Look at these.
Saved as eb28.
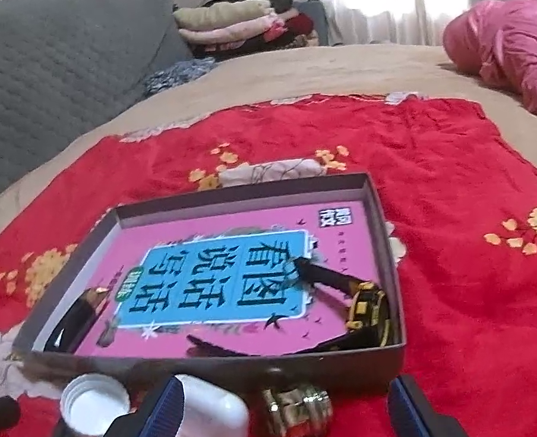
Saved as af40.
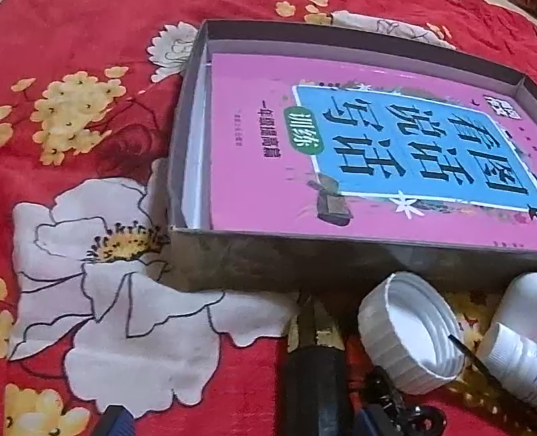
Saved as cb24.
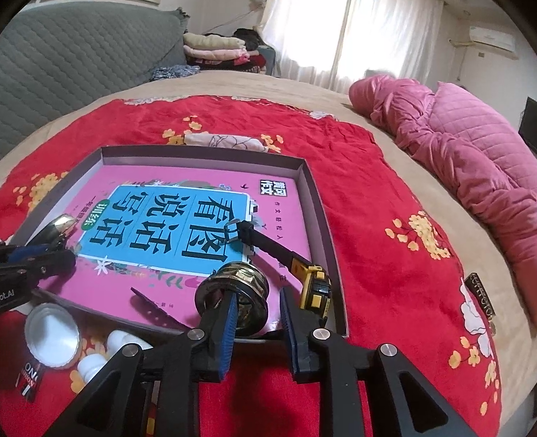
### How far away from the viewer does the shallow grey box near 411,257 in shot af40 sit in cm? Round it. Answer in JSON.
{"value_cm": 16}

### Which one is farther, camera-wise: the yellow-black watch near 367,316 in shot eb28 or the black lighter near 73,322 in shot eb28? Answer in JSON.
{"value": "black lighter"}

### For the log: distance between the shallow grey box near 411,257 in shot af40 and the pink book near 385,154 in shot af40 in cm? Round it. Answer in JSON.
{"value_cm": 10}

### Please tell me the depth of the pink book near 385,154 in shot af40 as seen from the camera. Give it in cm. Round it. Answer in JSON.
{"value_cm": 24}

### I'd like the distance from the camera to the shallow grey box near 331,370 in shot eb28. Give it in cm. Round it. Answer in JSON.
{"value_cm": 19}

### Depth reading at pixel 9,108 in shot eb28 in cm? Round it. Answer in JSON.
{"value_cm": 79}

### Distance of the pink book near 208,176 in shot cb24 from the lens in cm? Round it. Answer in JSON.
{"value_cm": 26}

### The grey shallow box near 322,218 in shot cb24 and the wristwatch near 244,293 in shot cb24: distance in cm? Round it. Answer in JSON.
{"value_cm": 11}

